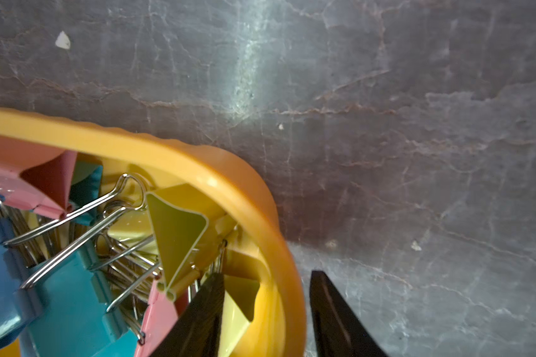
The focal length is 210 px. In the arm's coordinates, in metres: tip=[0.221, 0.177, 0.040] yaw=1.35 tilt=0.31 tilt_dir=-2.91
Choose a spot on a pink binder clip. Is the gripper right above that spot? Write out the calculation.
Pink binder clip: pixel (26, 171)
Going straight down, the gripper lands at: (273, 246)
Offset right in the image ≈ -0.099 m
Offset up in the image ≈ 0.048 m
Image right, in the arm's axes = (cos(yaw), sin(yaw)) = (cos(1.35), sin(1.35)) = (0.219, 0.976)
Image up, in the arm's axes = (-sin(yaw), cos(yaw)) = (-0.976, 0.219)
Move = offset right · image right + offset up · image up = -0.099 · (0.219, 0.976) + 0.048 · (-0.976, 0.219) = (-0.069, -0.086) m
New position = tip + move = (0.221, 0.177) + (-0.069, -0.086) = (0.152, 0.091) m
Distance to move = √((-0.069)² + (-0.086)²) = 0.110 m
Lined up (within 0.02 m)? 0.110 ≥ 0.02, so no
